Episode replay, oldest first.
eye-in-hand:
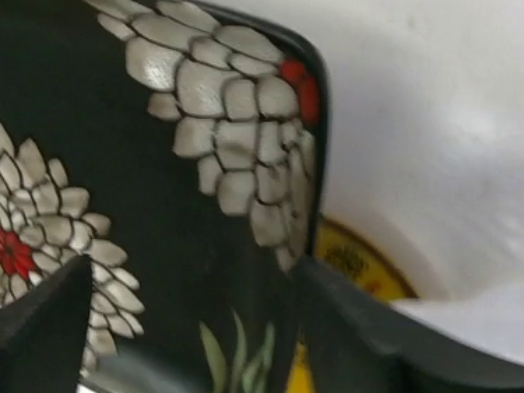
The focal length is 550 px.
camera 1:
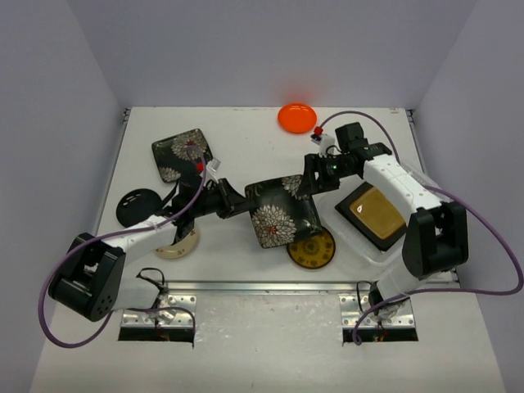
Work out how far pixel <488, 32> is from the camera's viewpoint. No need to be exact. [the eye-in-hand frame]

The camera is 231 millimetres from pixel <488, 32>.

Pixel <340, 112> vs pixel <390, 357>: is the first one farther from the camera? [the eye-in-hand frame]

Yes

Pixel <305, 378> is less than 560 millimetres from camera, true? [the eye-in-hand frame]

Yes

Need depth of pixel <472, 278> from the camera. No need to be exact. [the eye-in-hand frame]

265 millimetres from the camera.

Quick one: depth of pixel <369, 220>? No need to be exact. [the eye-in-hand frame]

Approximately 279 millimetres.

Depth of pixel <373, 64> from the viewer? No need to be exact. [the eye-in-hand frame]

Close to 255 millimetres.

